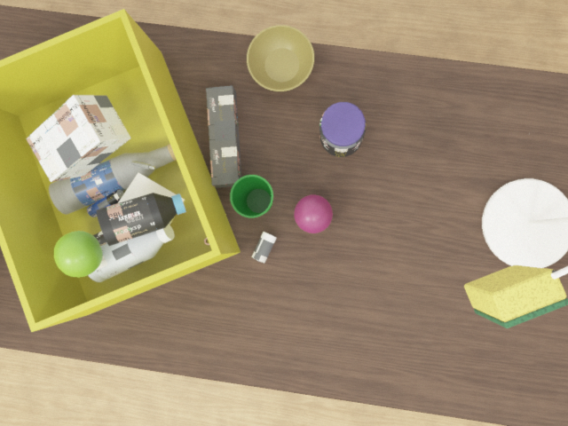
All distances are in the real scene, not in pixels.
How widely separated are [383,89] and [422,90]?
0.226 feet

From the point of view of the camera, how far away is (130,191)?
0.84 metres

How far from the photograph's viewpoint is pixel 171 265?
2.934 feet

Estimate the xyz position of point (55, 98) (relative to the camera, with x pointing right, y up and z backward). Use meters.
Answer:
(-0.418, 0.211, -0.921)

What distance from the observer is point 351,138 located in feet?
2.57

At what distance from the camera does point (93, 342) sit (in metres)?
0.90

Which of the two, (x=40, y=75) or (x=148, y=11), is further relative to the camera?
(x=148, y=11)

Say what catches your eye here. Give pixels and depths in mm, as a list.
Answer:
- battery (106, 201): 863 mm
- ball (313, 214): 815 mm
- bowl (280, 58): 900 mm

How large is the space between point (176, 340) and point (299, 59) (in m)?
0.56

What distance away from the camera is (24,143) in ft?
3.00

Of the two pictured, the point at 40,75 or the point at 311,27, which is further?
the point at 311,27

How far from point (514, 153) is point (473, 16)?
84.1cm

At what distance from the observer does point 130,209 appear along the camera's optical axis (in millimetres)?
728

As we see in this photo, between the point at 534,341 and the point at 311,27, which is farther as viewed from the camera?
the point at 311,27

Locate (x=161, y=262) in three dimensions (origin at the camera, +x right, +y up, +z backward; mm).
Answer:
(-219, -89, -896)

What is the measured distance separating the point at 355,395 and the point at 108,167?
58.2cm

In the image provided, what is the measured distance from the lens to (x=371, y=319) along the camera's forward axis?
2.827ft

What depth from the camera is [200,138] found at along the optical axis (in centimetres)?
90.8
